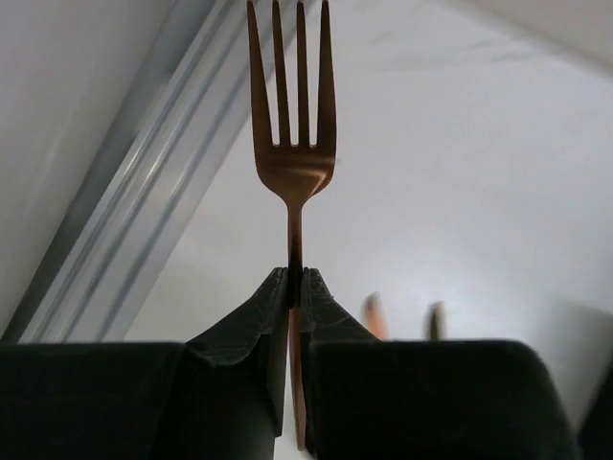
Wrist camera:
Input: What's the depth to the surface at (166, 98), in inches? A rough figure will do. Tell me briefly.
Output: The surface at (166, 98) has a depth from the camera of 16 in.
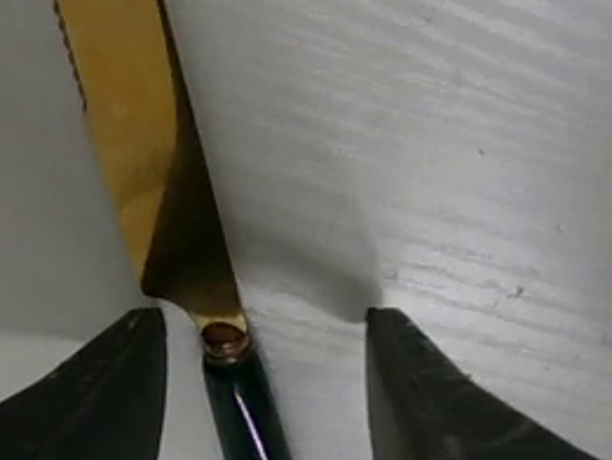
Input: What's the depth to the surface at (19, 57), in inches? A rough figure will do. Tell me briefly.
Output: The surface at (19, 57) has a depth from the camera of 5 in.
